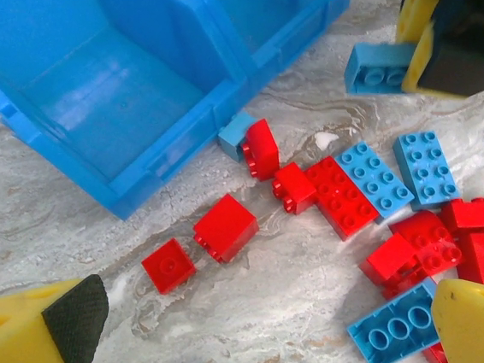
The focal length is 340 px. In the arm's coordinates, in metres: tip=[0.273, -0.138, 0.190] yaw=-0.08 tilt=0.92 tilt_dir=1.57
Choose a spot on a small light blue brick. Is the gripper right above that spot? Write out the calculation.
Small light blue brick: at (421, 158)
Where the gripper would land: (289, 326)
Offset right in the picture ≈ 0.111 m
Offset up in the picture ≈ 0.124 m
Picture right, in the arm's axes = (cos(yaw), sin(yaw)) = (cos(-0.08), sin(-0.08)) = (0.997, -0.080)
Picture up, in the arm's axes = (-sin(yaw), cos(yaw)) = (0.080, 0.997)
Move = offset right × picture right + offset up × picture up = 0.111 × (0.997, -0.080) + 0.124 × (0.080, 0.997) = (0.121, 0.115) m
Goal = tip + move = (0.273, -0.138) + (0.121, 0.115) = (0.394, -0.023) m
Length of the move = √(0.121² + 0.115²) = 0.167 m
Lined up (within 0.02 m)? 0.167 ≥ 0.02, so no
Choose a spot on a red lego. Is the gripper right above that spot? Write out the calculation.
Red lego: at (228, 225)
Where the gripper would land: (289, 326)
Offset right in the picture ≈ -0.043 m
Offset up in the picture ≈ 0.069 m
Picture right, in the arm's axes = (cos(yaw), sin(yaw)) = (cos(-0.08), sin(-0.08)) = (0.997, -0.080)
Picture up, in the arm's axes = (-sin(yaw), cos(yaw)) = (0.080, 0.997)
Move = offset right × picture right + offset up × picture up = -0.043 × (0.997, -0.080) + 0.069 × (0.080, 0.997) = (-0.037, 0.072) m
Goal = tip + move = (0.273, -0.138) + (-0.037, 0.072) = (0.236, -0.066) m
Length of the move = √((-0.037)² + 0.072²) = 0.081 m
Lined up (within 0.02 m)? 0.081 ≥ 0.02, so no
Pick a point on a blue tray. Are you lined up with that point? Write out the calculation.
Blue tray: at (118, 68)
Where the gripper would land: (289, 326)
Offset right in the picture ≈ -0.179 m
Offset up in the picture ≈ 0.258 m
Picture right, in the arm's axes = (cos(yaw), sin(yaw)) = (cos(-0.08), sin(-0.08)) = (0.997, -0.080)
Picture up, in the arm's axes = (-sin(yaw), cos(yaw)) = (0.080, 0.997)
Move = offset right × picture right + offset up × picture up = -0.179 × (0.997, -0.080) + 0.258 × (0.080, 0.997) = (-0.158, 0.272) m
Goal = tip + move = (0.273, -0.138) + (-0.158, 0.272) = (0.115, 0.134) m
Length of the move = √((-0.158)² + 0.272²) = 0.315 m
Lined up (within 0.02 m)? 0.315 ≥ 0.02, so no
